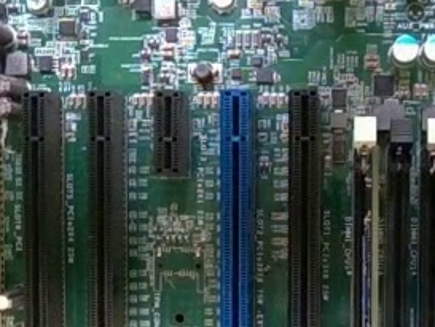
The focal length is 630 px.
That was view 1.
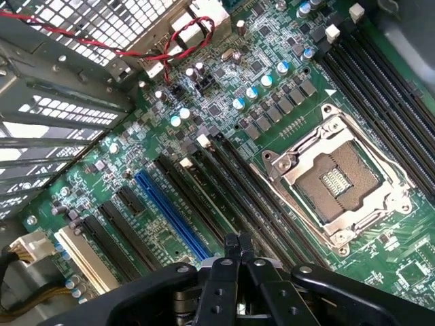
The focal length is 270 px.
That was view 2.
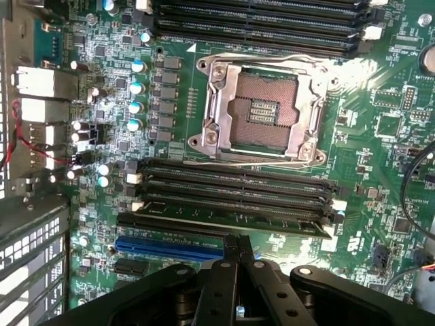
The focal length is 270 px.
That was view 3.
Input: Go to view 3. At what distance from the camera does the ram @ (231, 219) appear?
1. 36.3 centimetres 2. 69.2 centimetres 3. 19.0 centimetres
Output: 3
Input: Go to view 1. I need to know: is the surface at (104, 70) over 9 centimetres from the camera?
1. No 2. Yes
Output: 2
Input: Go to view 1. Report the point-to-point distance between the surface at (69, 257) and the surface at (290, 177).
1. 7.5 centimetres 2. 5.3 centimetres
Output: 1
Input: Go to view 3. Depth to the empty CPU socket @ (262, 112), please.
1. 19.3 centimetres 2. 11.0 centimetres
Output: 1
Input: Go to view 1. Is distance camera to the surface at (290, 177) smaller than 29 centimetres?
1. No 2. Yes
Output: 2
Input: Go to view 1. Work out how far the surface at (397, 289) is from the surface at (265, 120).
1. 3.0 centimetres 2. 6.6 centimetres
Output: 2
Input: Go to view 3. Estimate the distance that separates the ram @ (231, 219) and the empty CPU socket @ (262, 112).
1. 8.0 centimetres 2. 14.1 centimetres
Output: 1
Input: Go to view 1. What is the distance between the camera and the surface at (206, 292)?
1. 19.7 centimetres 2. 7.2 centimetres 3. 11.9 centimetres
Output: 1
